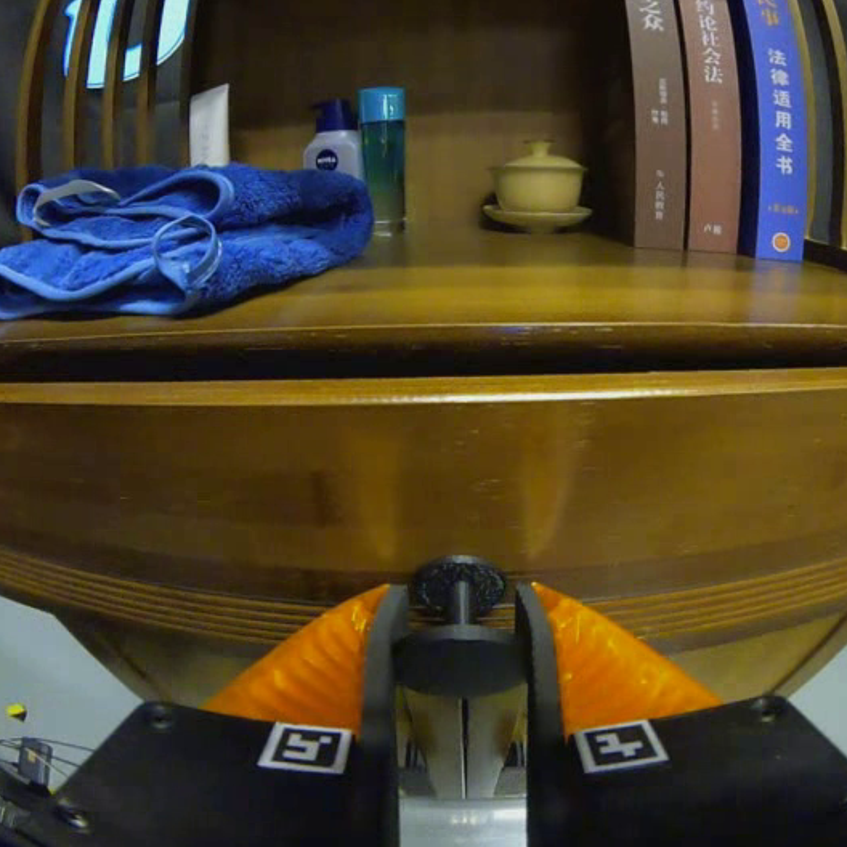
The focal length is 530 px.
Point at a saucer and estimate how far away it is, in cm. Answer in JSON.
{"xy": [538, 220], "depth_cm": 37.7}
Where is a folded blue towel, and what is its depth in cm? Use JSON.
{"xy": [174, 239], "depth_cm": 18.8}
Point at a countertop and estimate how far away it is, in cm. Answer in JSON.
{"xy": [551, 299], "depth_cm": 18.2}
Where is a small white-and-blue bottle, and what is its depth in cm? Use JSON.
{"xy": [332, 141], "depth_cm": 38.2}
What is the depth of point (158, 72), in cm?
33.0
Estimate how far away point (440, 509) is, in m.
0.131
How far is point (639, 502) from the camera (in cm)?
13.2
